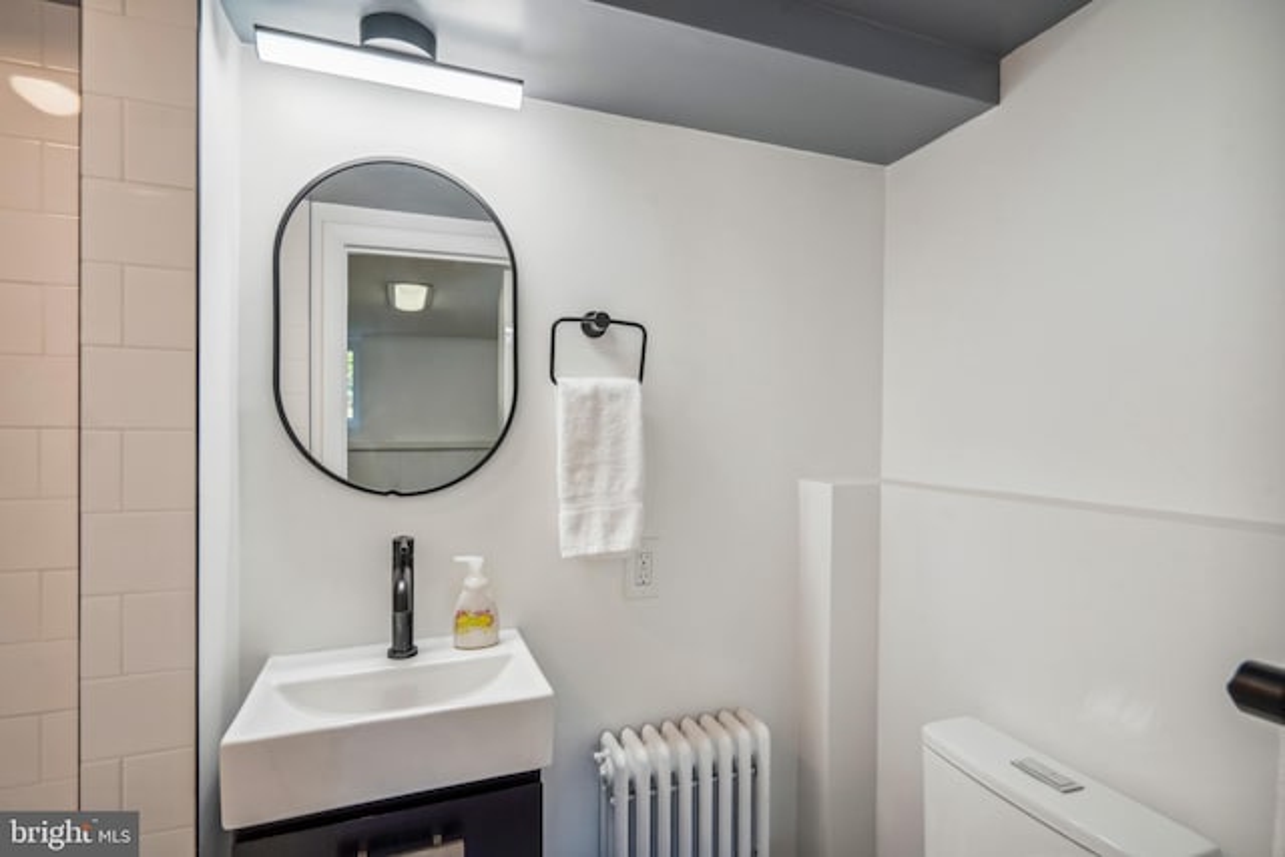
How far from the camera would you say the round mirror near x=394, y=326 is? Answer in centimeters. It's 131 centimeters away.
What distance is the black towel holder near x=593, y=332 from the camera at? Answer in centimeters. Looks like 143 centimeters.
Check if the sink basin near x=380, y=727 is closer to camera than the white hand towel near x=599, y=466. Yes
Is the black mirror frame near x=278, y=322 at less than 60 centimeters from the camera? No
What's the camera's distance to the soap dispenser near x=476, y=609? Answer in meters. It's roughly 1.30 meters from the lens.
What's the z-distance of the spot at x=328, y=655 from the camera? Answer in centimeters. That's 127 centimeters.
